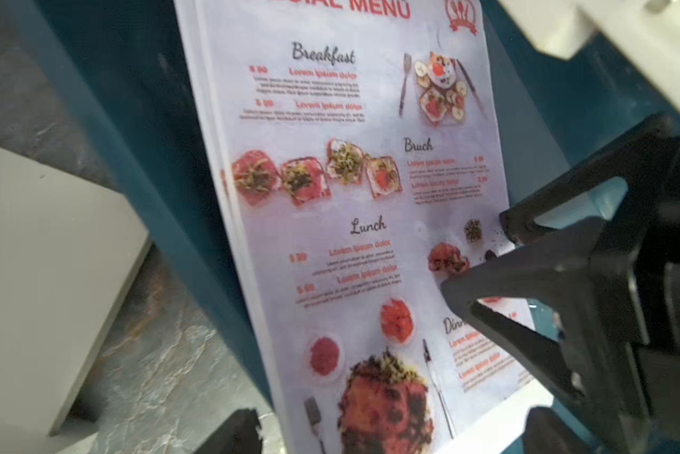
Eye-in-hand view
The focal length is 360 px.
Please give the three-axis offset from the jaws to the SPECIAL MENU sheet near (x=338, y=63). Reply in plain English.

20 mm left, 76 mm up and 111 mm forward from the fingertips.

